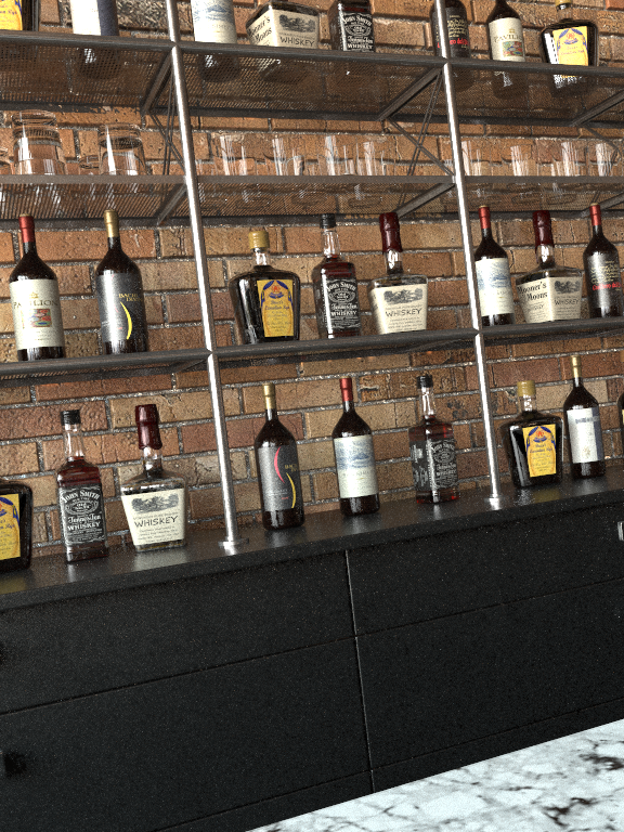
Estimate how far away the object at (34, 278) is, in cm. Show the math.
Edges: (25, 214), (42, 359)
Actual size ≈ 27.9 cm
Apparent size = √((42 - 25)² + (359 - 214)²) = 146 px
Focal length ≈ 960 px
Distance from the camera = focal length × actual size / apparent size = 960 × 27.9 / 146 = 183.5 cm
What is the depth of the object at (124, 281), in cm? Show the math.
Edges: (110, 208), (126, 353)
Actual size ≈ 28.3 cm
Apparent size = √((126 - 110)² + (353 - 208)²) = 146 px
Distance from the camera = focal length × actual size / apparent size = 960 × 28.3 / 146 = 186.1 cm
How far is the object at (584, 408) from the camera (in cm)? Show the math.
Edges: (574, 354), (589, 477)
Actual size ≈ 30.0 cm
Apparent size = √((589 - 574)² + (477 - 354)²) = 124 px
Distance from the camera = focal length × actual size / apparent size = 960 × 30.0 / 124 = 232.3 cm
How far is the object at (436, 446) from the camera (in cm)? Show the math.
Edges: (425, 373), (436, 503)
Actual size ≈ 29.0 cm
Apparent size = √((436 - 425)² + (503 - 373)²) = 130 px
Distance from the camera = focal length × actual size / apparent size = 960 × 29.0 / 130 = 214.2 cm
